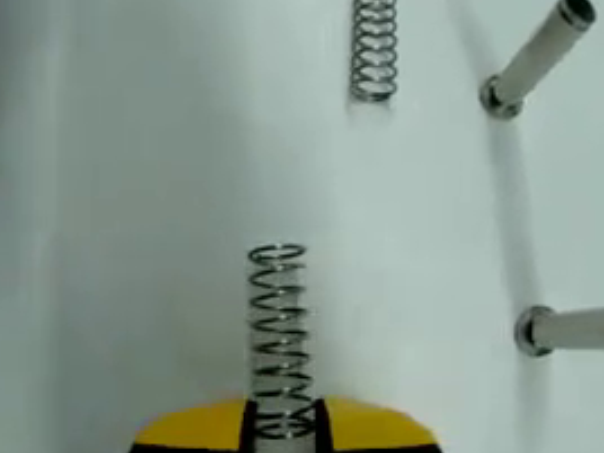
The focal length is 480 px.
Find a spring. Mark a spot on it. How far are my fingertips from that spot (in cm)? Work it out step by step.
Where the fingertips would meet: at (302, 395), depth ≈ 12.5 cm
Spring: at (282, 384), depth ≈ 12.9 cm
Forward = object depth - fingertip depth = 12.9 - 12.5 = 0.4 cm
Right of the fingertips ≈ -0.6 cm
Down from the fingertips ≈ -0.2 cm
Straight-line distance = sqrt(forward^2 + right^2 + down^2) = sqrt(0.4^2 + (-0.6)^2 + (-0.2)^2) = 0.7 cm
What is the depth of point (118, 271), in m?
0.139
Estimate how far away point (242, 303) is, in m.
0.137
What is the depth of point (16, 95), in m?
0.156
